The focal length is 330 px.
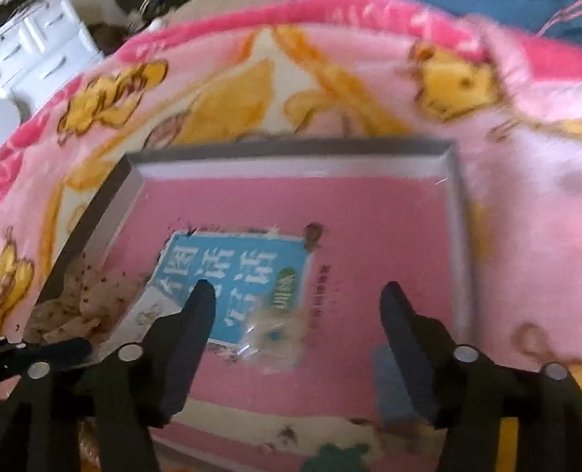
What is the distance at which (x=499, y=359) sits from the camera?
154mm

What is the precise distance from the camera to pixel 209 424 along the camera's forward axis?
6.85 inches

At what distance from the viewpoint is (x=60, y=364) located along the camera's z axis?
0.508 ft

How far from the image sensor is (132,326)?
20.9 centimetres

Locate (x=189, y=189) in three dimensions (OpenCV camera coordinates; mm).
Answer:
(-94, -42, 298)

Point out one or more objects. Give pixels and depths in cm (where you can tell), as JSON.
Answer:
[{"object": "pearl clip", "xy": [274, 337], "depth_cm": 19.8}, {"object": "tray", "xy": [455, 201], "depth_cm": 20.0}, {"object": "white dresser", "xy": [25, 45]}]

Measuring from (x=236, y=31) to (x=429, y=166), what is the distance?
38.7cm

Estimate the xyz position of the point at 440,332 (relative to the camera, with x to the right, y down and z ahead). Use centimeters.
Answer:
(4.4, 2.9, 8.8)

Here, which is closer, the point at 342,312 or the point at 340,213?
the point at 342,312

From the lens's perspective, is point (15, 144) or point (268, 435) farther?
point (15, 144)

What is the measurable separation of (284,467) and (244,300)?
11.1cm

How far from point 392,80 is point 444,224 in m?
0.174

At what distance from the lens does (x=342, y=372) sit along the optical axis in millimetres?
177

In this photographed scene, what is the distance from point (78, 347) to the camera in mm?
171

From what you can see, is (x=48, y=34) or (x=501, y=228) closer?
(x=501, y=228)

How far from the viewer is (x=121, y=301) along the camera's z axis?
219mm

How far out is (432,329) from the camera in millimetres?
90

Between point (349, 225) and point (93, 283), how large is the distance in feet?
0.673
